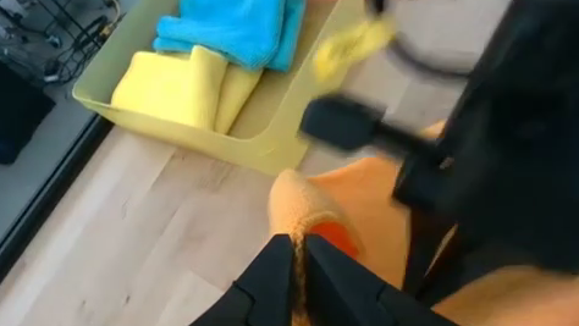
Query: How much distance separates the camera from the point at <164, 84>?
Options: 117.3 centimeters | 56.2 centimeters | 38.9 centimeters | 81.2 centimeters
Result: 38.9 centimeters
Query: Of the point at <264, 9> and the point at <439, 98>, which lies nearer to the camera?
Options: the point at <264, 9> | the point at <439, 98>
Result: the point at <439, 98>
Query: Where along the depth axis is the point at <542, 211>, counting from the camera?
Options: 8.5 centimeters | 17.3 centimeters | 12.1 centimeters | 5.9 centimeters
Result: 12.1 centimeters
